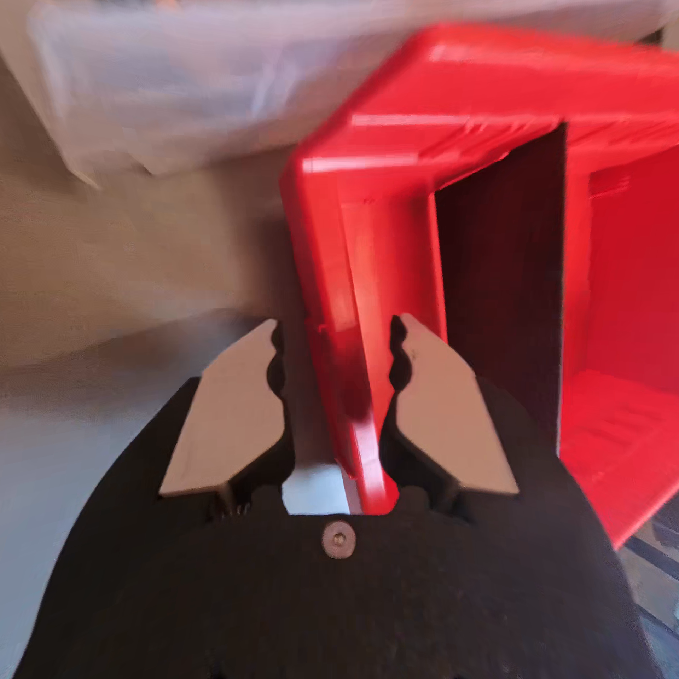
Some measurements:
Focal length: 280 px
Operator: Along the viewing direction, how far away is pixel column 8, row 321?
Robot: 4.5 inches.
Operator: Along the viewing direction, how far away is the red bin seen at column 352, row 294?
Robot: 4.6 inches.
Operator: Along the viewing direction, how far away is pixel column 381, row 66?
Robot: 2.7 inches.
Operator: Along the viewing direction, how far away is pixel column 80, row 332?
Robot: 4.9 inches.
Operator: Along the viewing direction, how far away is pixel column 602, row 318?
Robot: 10.5 inches.
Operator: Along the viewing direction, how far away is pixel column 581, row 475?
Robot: 7.4 inches.
